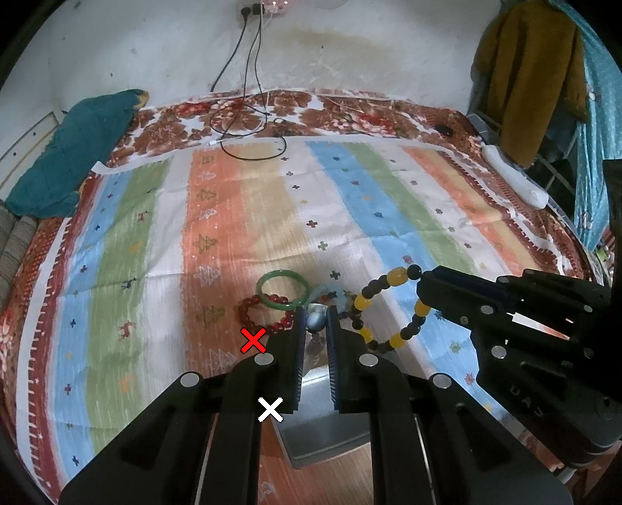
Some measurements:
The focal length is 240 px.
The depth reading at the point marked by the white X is 0.064m.
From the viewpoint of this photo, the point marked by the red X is 0.280m away.
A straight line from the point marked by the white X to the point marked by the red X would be 0.232m long.
